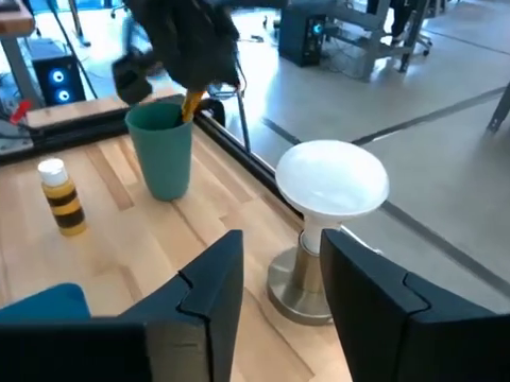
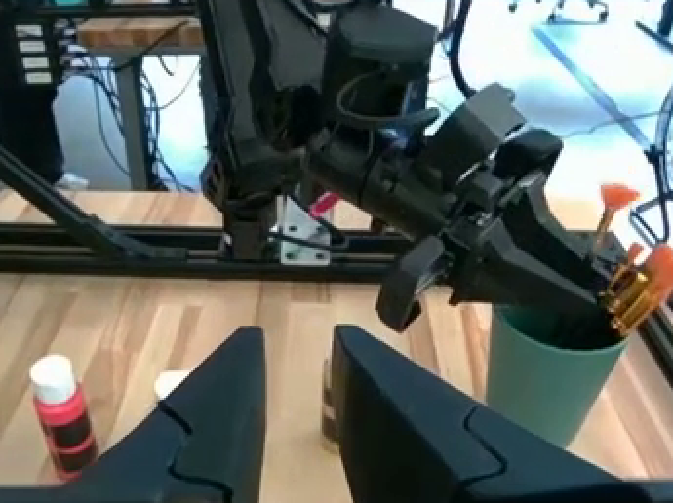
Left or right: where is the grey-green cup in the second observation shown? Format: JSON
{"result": "right"}
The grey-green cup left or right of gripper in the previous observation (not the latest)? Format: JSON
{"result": "left"}
